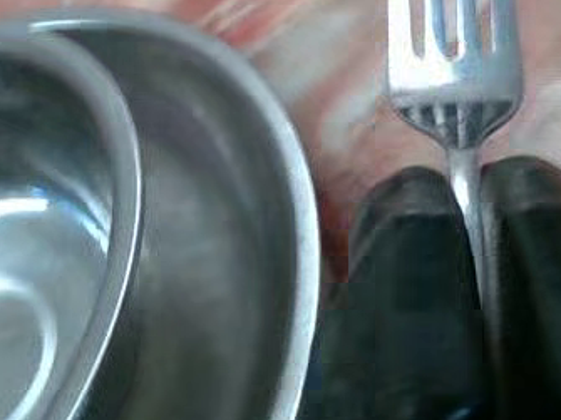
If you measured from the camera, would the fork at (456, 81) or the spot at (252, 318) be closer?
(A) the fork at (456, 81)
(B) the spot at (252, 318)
(A)
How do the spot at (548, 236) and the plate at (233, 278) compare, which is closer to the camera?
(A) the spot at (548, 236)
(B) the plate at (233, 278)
(A)
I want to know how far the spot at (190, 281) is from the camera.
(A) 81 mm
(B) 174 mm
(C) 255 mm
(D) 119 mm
(B)
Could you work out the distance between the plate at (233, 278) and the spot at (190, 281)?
12 mm.
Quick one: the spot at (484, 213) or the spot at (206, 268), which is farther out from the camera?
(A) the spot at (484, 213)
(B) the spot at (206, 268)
(B)
